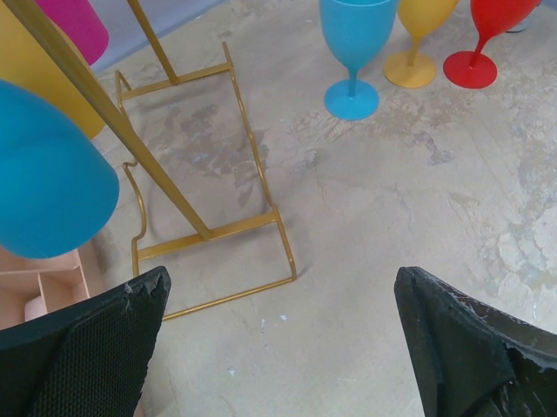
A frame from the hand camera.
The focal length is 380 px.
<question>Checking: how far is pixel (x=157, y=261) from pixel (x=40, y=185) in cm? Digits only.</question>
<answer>22.8</answer>
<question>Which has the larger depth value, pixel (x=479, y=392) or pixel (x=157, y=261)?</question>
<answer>pixel (x=157, y=261)</answer>
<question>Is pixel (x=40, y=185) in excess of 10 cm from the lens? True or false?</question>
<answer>True</answer>
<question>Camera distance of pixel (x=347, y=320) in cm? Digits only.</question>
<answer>37.2</answer>
